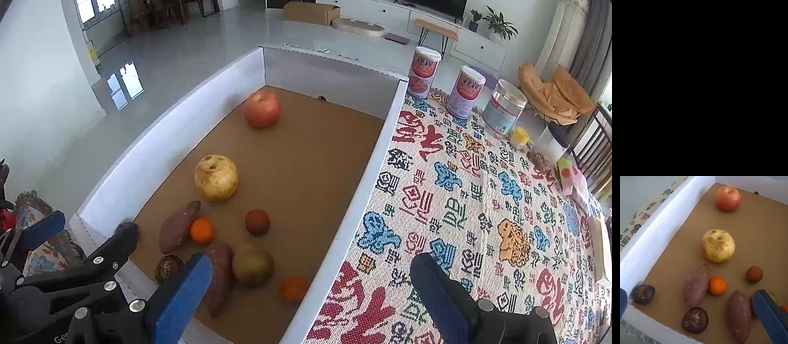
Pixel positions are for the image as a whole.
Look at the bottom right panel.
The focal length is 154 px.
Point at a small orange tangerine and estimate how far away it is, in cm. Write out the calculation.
Pixel: (717, 286)
Opposite edges: (715, 296), (719, 276)
Size in pixels = sqrt((719 - 715)**2 + (296 - 276)**2) = 20 px
Physical size ~ 3.4 cm
Distance from the camera = focal length * physical size / size in pixels = 154 * 3.4 / 20 = 26.2 cm
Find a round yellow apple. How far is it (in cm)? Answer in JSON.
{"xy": [718, 249], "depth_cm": 26.6}
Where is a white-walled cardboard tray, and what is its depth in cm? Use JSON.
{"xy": [666, 221], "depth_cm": 28.8}
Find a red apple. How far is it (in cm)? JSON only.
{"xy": [727, 199], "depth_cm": 36.4}
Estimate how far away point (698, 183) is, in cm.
36.6
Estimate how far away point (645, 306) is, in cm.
25.5
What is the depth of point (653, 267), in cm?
30.6
